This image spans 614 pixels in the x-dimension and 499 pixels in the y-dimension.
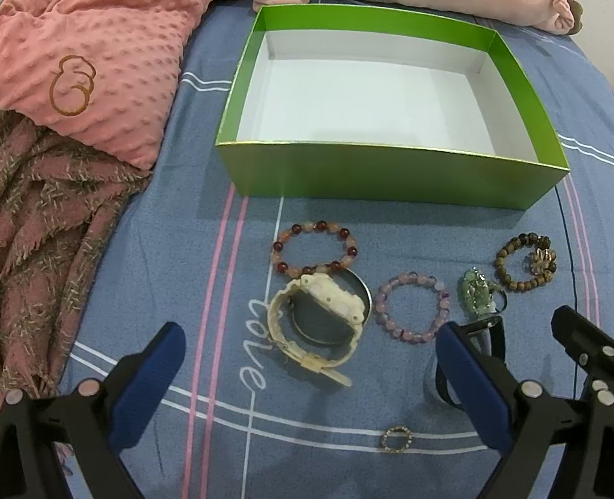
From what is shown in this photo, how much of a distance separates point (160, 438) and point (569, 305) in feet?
1.231

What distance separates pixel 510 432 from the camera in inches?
2.16

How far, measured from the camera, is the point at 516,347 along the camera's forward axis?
20.2cm

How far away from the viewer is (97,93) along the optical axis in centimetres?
19.4

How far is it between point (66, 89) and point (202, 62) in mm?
194

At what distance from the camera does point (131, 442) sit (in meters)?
0.064

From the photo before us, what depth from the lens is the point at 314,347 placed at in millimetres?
213

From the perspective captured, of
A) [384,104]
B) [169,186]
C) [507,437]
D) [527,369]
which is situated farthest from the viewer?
[384,104]

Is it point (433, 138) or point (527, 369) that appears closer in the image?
point (527, 369)

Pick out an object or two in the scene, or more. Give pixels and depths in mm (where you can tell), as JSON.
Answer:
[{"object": "green box", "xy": [389, 178], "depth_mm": 217}, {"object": "ring", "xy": [397, 440]}]

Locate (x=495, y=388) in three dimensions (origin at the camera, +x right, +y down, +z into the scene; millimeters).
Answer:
(52, 39, 68)

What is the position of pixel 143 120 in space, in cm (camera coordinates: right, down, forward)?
(-15.2, -11.8, 23.9)

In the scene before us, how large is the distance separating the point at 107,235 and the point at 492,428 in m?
0.298

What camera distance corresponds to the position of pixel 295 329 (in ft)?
0.717

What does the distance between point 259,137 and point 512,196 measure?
9.36 inches

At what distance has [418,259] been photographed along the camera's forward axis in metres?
0.232

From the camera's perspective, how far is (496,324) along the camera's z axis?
0.188 meters

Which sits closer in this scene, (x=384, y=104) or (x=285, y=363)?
(x=285, y=363)
